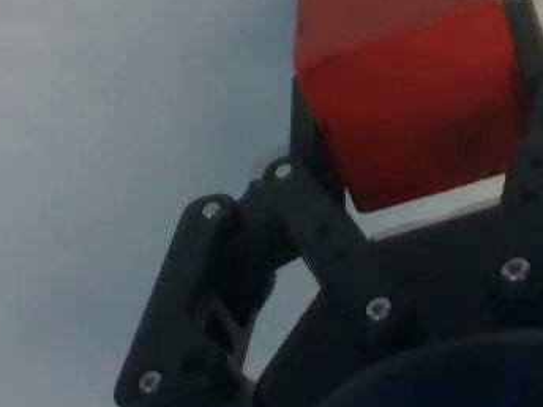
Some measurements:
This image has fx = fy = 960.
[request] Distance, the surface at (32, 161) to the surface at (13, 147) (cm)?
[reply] ~0.9 centimeters
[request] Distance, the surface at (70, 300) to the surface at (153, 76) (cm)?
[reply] ~12.5 centimeters
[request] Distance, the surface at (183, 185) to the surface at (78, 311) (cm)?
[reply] ~9.0 centimeters
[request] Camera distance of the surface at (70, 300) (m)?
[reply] ~0.418 meters
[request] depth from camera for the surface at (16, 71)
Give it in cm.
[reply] ~34.6 centimeters
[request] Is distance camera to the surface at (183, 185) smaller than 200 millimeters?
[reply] No
